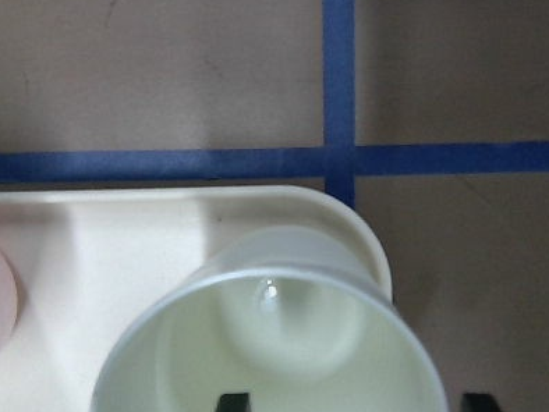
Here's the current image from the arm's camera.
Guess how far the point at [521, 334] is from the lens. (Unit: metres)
0.221 m
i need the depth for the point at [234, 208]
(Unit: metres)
0.218 m
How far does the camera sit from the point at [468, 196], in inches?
8.4 in
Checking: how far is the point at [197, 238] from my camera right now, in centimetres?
22.1 cm
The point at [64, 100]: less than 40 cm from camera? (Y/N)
Y
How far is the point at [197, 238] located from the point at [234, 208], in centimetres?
1.7 cm
